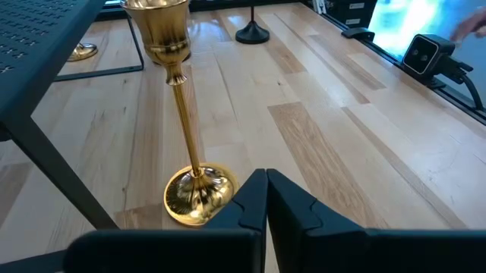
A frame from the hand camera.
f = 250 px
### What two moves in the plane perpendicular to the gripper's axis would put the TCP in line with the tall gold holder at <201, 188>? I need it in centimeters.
Go 4.7 centimeters to the left and 5.5 centimeters down.

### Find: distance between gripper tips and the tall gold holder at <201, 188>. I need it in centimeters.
Something like 11.1 centimeters.

